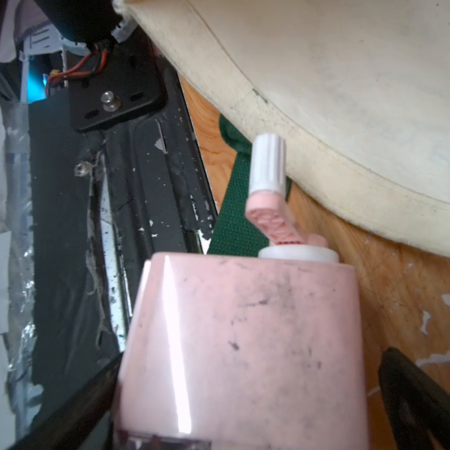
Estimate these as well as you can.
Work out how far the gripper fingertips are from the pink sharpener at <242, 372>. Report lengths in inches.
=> 1.1 inches, roughly.
